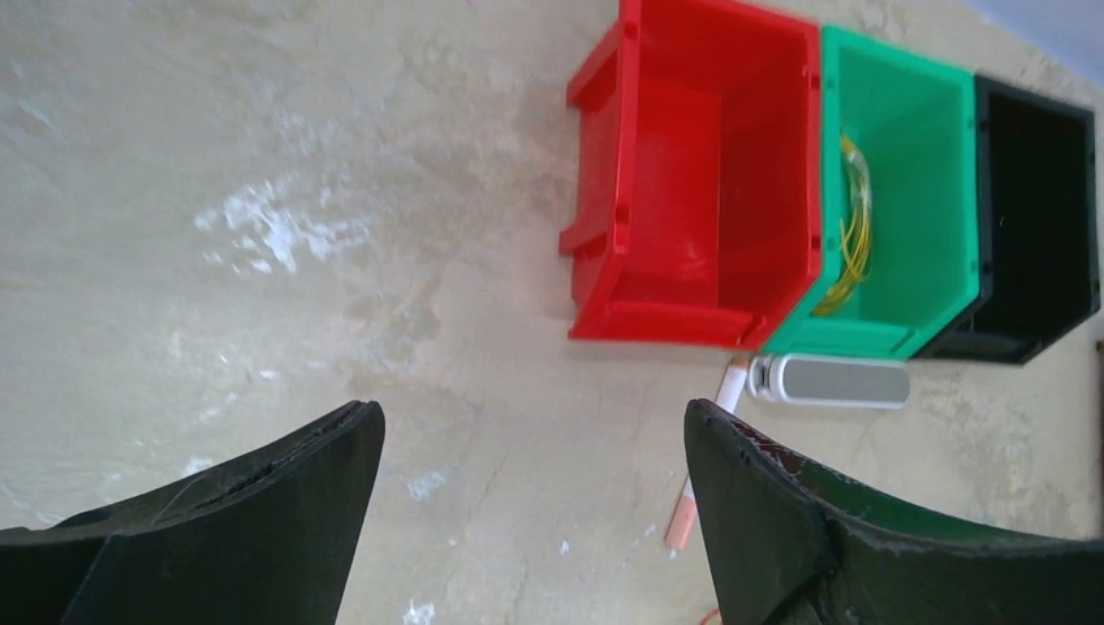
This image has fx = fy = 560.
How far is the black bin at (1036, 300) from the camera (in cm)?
37.8
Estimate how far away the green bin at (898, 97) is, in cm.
33.6
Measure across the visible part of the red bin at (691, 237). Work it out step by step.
Real size ≈ 12.7 cm
Edge pixels: (580, 166), (818, 178)
Size in pixels = √((818 - 580)² + (178 - 166)²) = 238 px
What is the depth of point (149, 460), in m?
0.253
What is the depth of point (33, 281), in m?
0.242
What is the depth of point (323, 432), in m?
0.113
